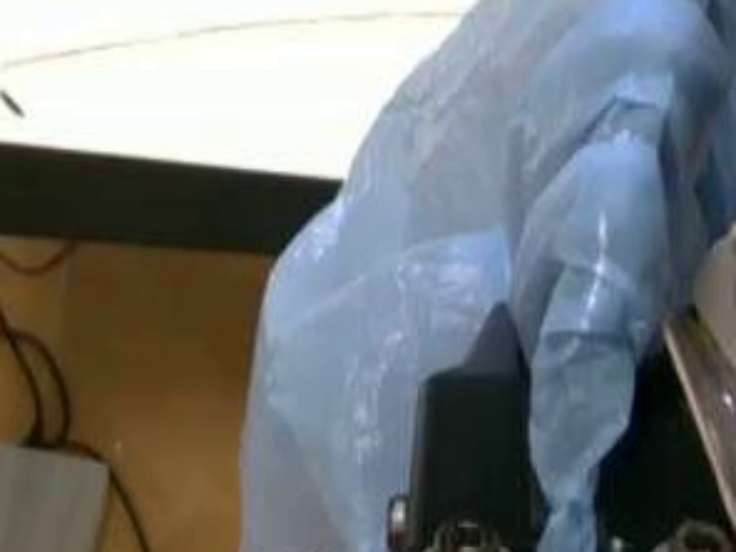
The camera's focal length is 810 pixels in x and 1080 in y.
* **camera-to-spot at pixel column 709, row 105 distance:** 12.7 cm
* **viewer distance to the spot at pixel column 113, row 322:** 118.7 cm
* **Euclidean the spot at pixel column 123, row 123–the spot at pixel column 118, row 18:** 3.8 cm
* **the spot at pixel column 118, row 18 depth from viewpoint:** 27.0 cm
* **camera range gap the spot at pixel column 123, row 123 over the spot at pixel column 670, row 63:** 12.2 cm
* **the spot at pixel column 230, row 528 range from camera:** 104.5 cm
* **the spot at pixel column 677, row 65 depth value:** 12.4 cm
